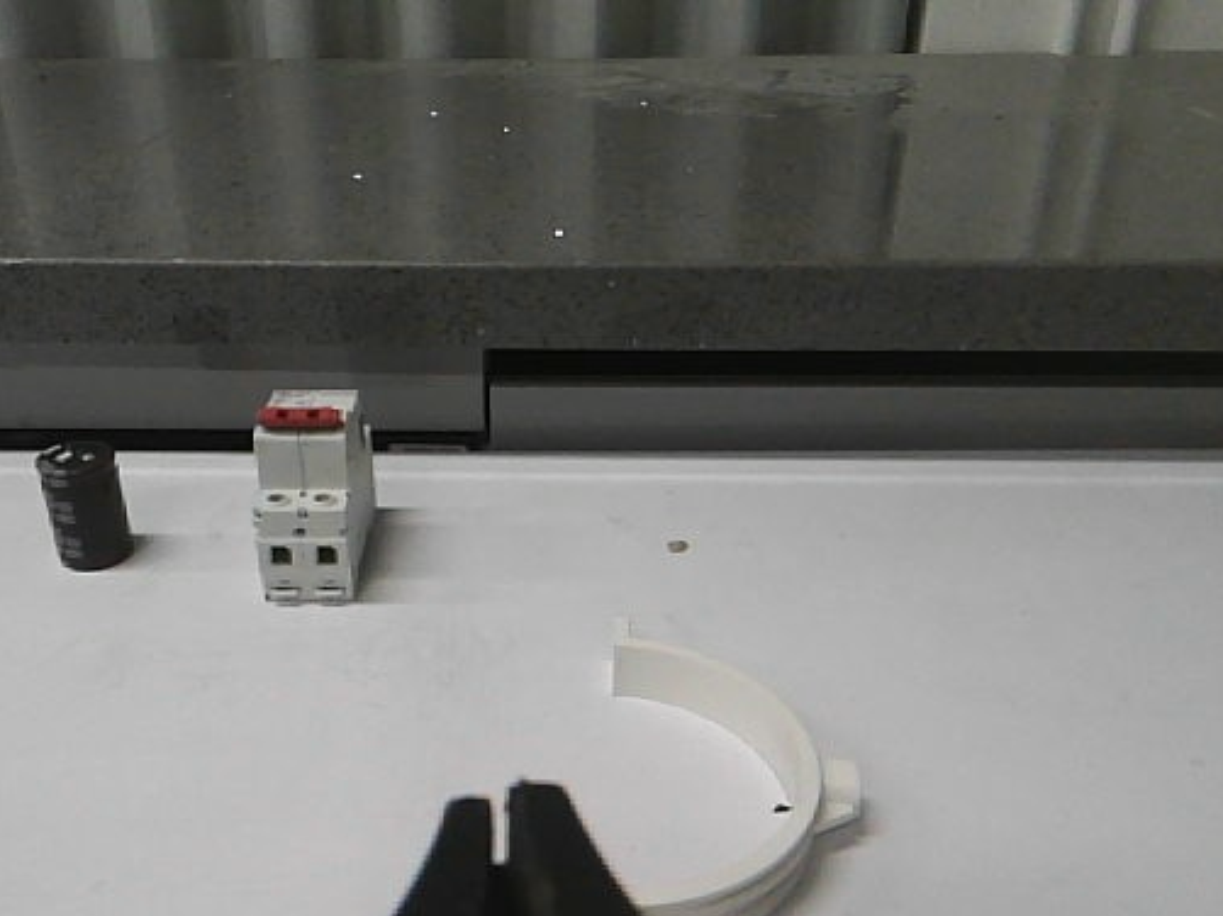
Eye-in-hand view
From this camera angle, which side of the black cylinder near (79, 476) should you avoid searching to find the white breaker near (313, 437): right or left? left
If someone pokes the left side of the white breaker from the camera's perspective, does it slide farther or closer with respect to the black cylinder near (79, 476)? farther
